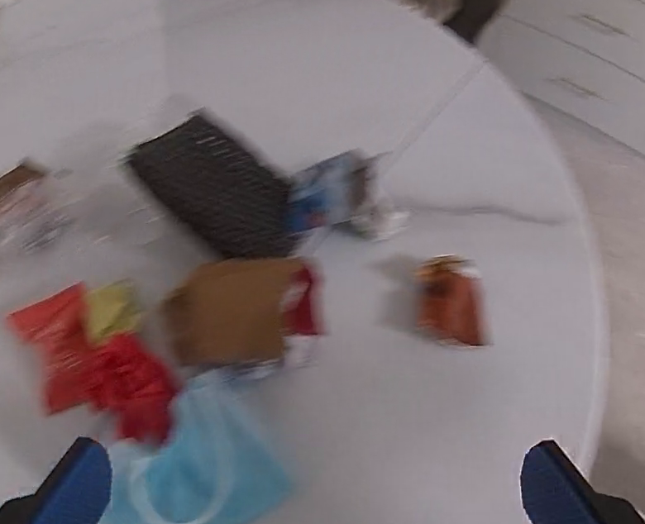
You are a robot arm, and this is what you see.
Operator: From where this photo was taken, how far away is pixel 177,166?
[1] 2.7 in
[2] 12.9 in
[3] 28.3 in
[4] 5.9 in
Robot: 2
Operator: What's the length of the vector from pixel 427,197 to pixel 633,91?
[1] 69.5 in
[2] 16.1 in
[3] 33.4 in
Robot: 1
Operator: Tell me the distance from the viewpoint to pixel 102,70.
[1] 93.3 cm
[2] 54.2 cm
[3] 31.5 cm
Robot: 2
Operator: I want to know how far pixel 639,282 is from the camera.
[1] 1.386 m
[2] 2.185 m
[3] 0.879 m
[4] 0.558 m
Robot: 1
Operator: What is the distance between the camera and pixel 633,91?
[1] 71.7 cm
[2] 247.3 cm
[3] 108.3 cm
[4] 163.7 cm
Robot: 4
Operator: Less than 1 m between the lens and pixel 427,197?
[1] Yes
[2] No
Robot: 1
